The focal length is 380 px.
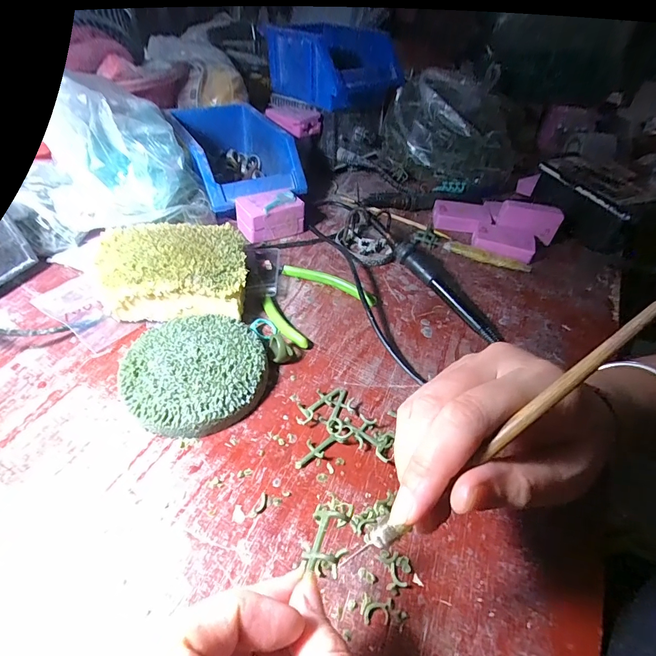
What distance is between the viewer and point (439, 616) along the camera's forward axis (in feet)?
0.661

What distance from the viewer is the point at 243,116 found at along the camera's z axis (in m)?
0.535

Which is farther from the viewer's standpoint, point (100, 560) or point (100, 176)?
point (100, 176)

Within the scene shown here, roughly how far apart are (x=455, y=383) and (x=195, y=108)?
0.569 m

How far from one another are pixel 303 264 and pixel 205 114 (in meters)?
0.310

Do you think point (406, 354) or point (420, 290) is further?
point (420, 290)

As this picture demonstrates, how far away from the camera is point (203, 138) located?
1.667ft

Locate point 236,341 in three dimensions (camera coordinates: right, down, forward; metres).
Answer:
(-0.072, 0.011, 0.296)

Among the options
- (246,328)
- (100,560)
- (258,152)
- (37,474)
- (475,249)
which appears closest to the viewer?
(100,560)

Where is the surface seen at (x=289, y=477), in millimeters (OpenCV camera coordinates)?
(-25, 98, 247)

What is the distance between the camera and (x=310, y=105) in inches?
20.59

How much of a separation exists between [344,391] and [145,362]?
5.87 inches

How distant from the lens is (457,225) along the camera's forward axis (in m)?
0.481

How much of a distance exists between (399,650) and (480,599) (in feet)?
0.175

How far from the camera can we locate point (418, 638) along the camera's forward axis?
0.639 feet

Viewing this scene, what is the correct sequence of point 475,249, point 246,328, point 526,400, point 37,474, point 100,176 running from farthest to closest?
point 475,249
point 100,176
point 246,328
point 37,474
point 526,400

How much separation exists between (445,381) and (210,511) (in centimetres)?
16.3

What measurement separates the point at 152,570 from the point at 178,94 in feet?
2.012

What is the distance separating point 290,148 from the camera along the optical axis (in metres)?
0.463

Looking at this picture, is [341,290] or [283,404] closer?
[283,404]

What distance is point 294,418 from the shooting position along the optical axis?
0.277m

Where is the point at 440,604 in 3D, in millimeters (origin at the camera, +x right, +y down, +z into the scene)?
(62, 151, 205)

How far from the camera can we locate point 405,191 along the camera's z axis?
55.4cm
